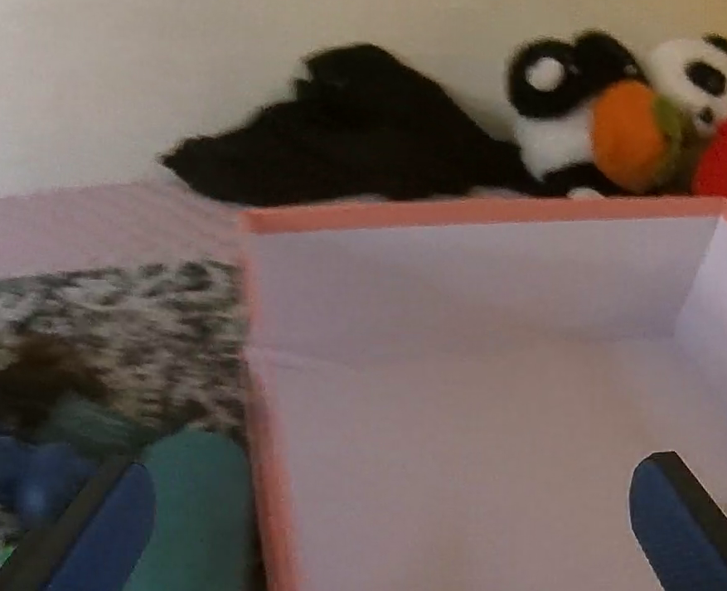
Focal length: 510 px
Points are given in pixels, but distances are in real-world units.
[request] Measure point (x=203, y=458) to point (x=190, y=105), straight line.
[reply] roughly 35.4 centimetres
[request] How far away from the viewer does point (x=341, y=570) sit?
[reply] About 25.9 centimetres.
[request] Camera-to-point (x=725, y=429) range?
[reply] Estimated at 33.1 centimetres.
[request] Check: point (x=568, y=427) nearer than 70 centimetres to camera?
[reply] yep
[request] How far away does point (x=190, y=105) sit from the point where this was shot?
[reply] 47.6 centimetres.
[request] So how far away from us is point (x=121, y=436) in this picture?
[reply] 27.1 centimetres.
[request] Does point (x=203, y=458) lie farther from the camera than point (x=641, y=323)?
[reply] nope
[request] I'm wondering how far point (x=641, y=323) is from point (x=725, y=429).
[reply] My estimate is 11.4 centimetres.
